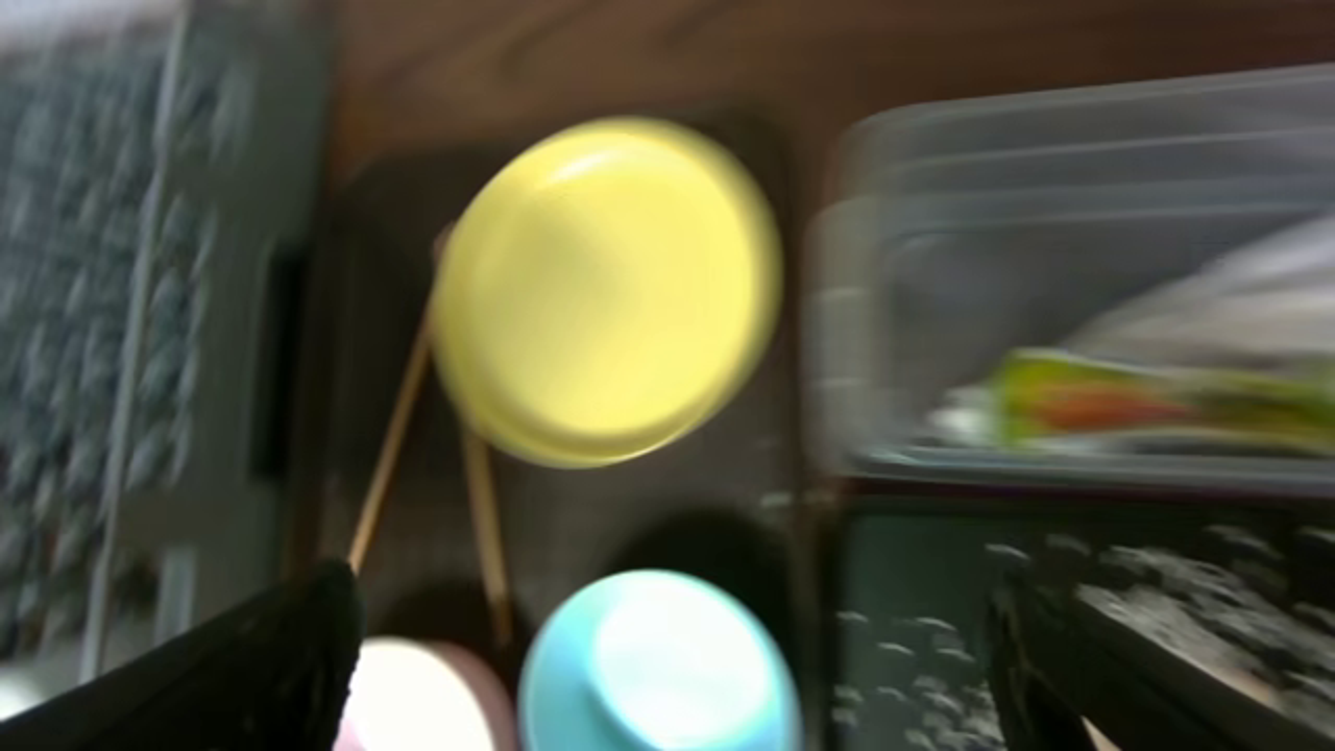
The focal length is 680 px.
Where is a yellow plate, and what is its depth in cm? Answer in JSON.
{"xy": [605, 295], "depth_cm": 37.8}
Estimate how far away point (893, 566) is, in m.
0.315
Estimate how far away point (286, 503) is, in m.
0.410
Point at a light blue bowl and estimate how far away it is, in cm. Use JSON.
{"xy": [651, 635], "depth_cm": 33.6}
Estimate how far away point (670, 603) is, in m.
0.326
